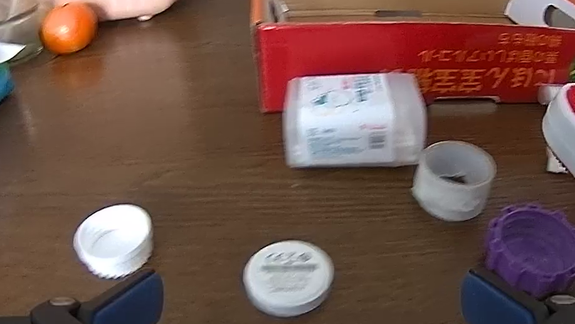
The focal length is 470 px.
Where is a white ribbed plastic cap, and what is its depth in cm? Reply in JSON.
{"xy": [290, 275], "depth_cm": 21.4}
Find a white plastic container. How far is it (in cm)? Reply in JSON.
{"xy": [366, 120], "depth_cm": 26.9}
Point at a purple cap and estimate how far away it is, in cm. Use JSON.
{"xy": [537, 250], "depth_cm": 21.5}
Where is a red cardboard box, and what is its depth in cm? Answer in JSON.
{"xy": [478, 32], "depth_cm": 32.0}
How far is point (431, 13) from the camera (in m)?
0.54
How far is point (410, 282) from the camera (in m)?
0.22
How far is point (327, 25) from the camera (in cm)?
31.0
